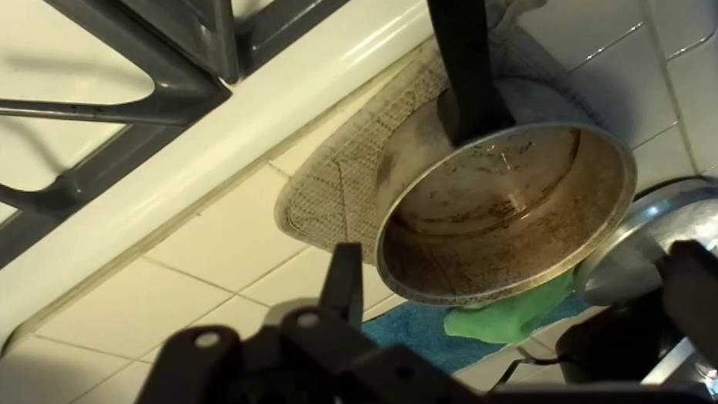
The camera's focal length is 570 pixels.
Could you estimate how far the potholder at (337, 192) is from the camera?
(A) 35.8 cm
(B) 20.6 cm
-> (A)
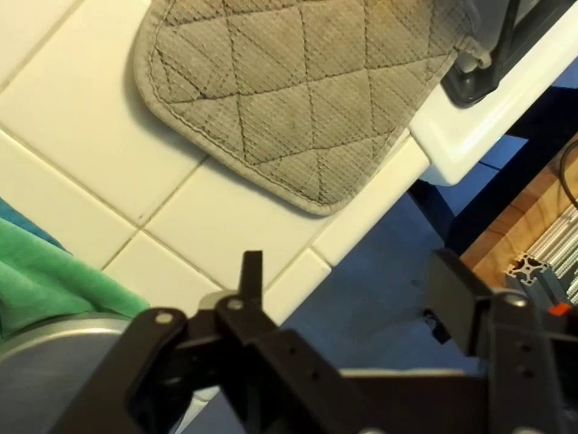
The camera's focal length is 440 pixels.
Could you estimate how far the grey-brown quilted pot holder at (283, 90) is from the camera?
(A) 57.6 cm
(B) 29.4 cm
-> (B)
